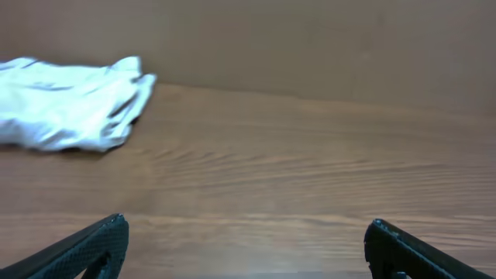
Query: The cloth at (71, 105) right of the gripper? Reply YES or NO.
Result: NO
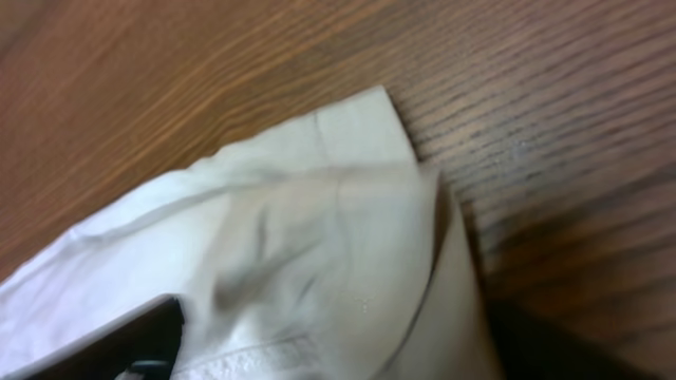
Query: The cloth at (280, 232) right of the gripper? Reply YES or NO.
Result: NO
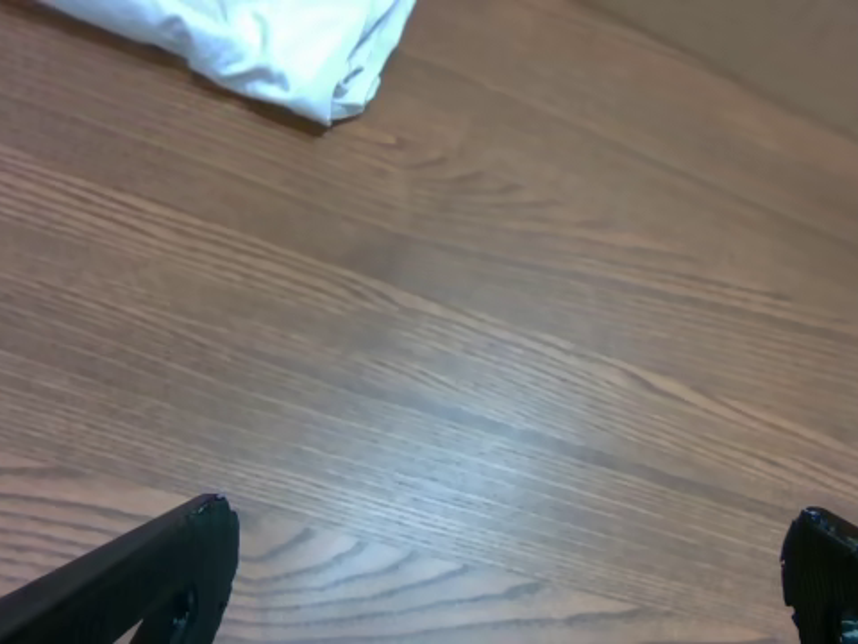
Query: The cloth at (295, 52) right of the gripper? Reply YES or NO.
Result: NO
